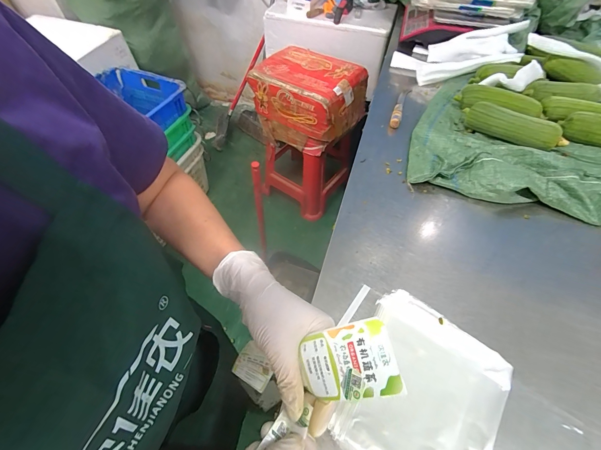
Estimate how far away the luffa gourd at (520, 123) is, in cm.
70.7
